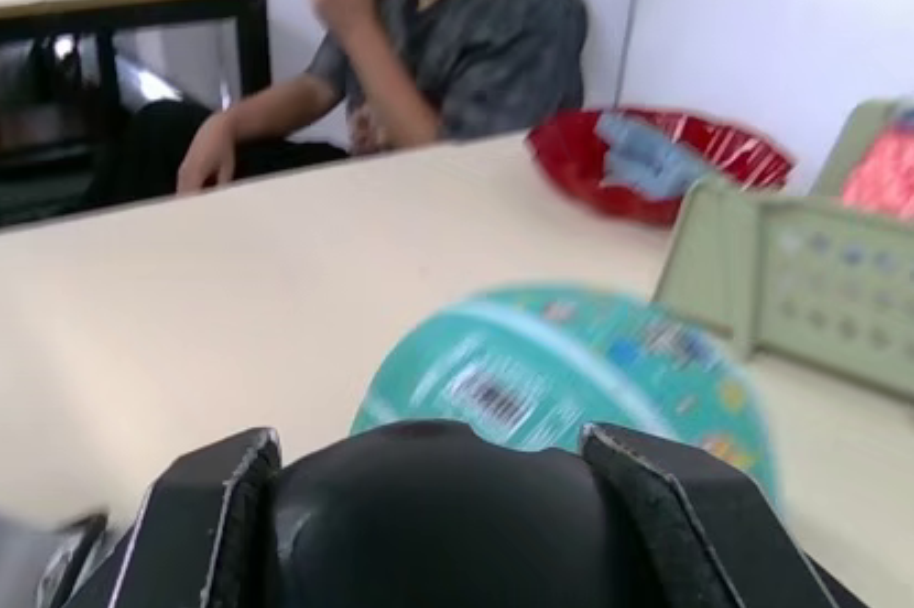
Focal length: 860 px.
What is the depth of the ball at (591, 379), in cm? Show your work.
Actual span: about 14.0 cm
Endpoints: (397, 347), (758, 407)
Apparent span = sqrt((758 - 397)^2 + (407 - 347)^2) = 366 px
Distance = focal length * actual span / apparent span = 860 * 14.0 / 366 = 32.9 cm
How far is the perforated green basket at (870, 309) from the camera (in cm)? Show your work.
Actual span: about 10.1 cm
Endpoints: (851, 374), (897, 220)
Apparent span = sqrt((897 - 851)^2 + (374 - 220)^2) = 161 px
Distance = focal length * actual span / apparent span = 860 * 10.1 / 161 = 54.0 cm
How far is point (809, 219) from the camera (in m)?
0.532
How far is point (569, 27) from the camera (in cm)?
116.1
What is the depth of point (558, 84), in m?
1.193
